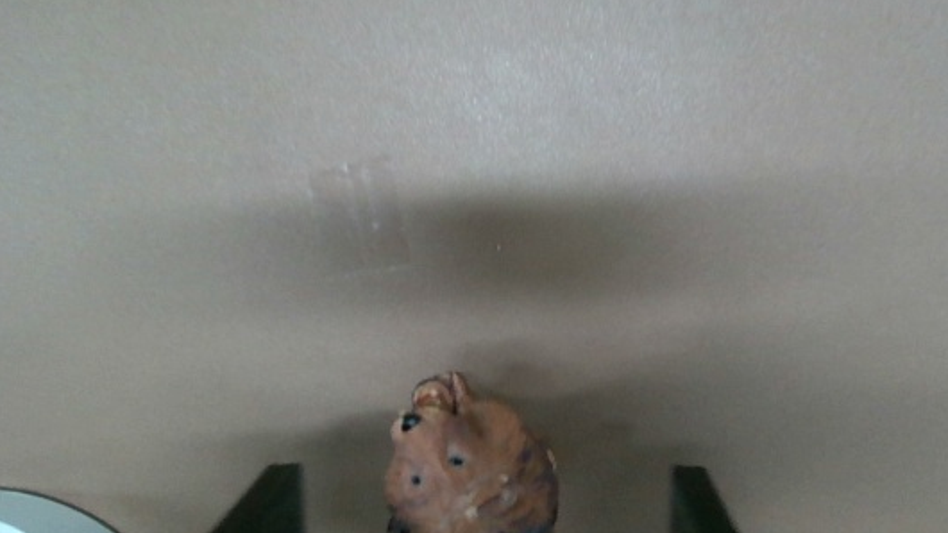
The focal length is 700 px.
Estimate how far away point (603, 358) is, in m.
0.189
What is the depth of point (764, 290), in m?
0.188
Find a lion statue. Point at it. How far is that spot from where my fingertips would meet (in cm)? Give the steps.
Where the fingertips would meet: pixel (487, 488), depth ≈ 16.4 cm
Lion statue: pixel (473, 501), depth ≈ 12.1 cm
Ahead = object depth - fingertip depth = 12.1 - 16.4 = -4.3 cm
Right of the fingertips ≈ 0.0 cm
Down from the fingertips ≈ -1.4 cm
Distance = sqrt(ahead^2 + right^2 + down^2) = sqrt((-4.3)^2 + 0.0^2 + (-1.4)^2) = 4.5 cm
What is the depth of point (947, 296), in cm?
18.8
